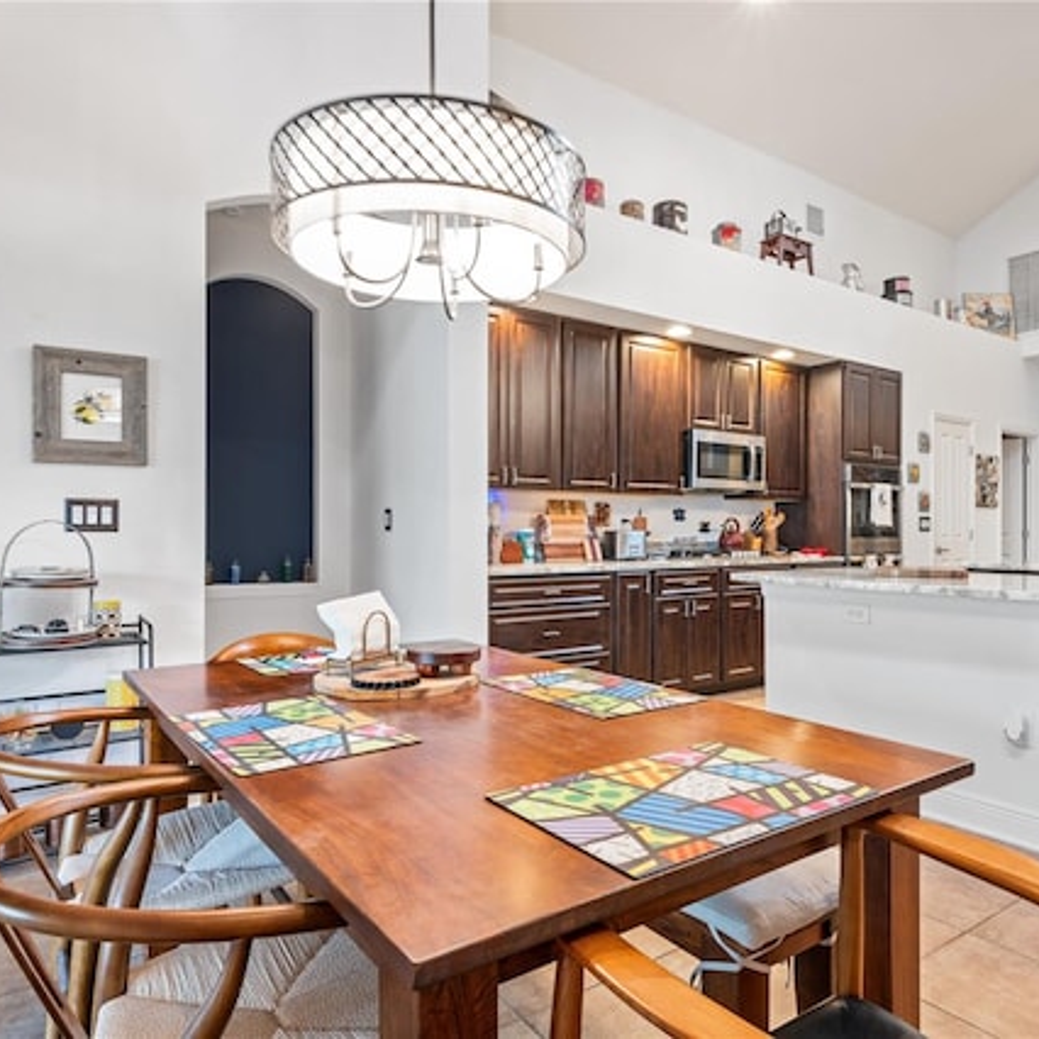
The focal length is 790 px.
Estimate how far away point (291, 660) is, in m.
2.230
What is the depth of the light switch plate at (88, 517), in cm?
309.6
